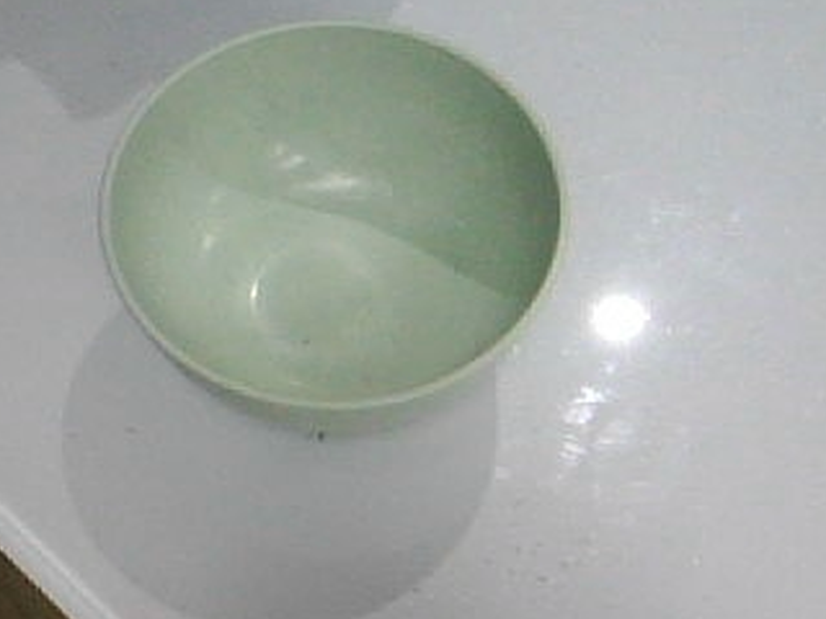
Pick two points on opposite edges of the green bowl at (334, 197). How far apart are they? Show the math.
True span ≈ 12.8 cm
Opposite edges: (161, 88), (502, 344)
Span in the image = √((502 - 161)² + (344 - 88)²) = 426 px
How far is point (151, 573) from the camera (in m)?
0.386
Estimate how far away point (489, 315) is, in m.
0.400
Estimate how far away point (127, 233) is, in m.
0.372
